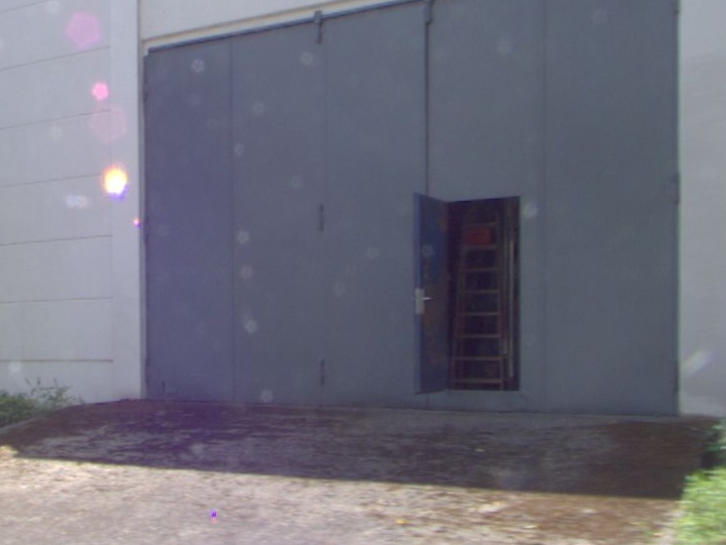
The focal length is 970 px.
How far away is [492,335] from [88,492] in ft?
21.0

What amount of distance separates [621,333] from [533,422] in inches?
52.1

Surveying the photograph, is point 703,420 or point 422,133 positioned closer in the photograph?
point 703,420

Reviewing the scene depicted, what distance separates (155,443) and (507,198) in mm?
4216

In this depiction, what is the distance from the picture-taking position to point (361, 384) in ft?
35.0

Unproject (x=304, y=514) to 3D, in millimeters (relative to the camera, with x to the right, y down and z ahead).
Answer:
(-366, 1487, 6184)

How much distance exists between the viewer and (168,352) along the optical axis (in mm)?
11524

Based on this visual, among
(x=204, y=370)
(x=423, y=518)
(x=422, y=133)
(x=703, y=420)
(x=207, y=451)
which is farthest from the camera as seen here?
(x=204, y=370)

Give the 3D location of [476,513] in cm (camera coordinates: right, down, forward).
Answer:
(69, 143, 615)

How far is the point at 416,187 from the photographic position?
10.5 metres

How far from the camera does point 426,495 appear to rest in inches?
257

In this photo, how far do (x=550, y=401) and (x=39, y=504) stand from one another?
5304mm

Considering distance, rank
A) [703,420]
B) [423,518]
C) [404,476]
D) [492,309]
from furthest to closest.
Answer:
1. [492,309]
2. [703,420]
3. [404,476]
4. [423,518]

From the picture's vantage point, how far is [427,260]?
983 centimetres

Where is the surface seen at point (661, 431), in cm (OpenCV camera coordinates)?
(235, 125, 842)

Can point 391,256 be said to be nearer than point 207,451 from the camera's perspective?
No

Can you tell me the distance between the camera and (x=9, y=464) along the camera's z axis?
7.86 meters

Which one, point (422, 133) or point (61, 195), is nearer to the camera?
point (422, 133)

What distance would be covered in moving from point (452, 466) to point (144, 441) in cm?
294

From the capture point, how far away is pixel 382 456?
25.8 feet

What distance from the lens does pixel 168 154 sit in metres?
11.7

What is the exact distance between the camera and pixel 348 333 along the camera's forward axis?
1079 centimetres

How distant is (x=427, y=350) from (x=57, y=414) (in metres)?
3.98
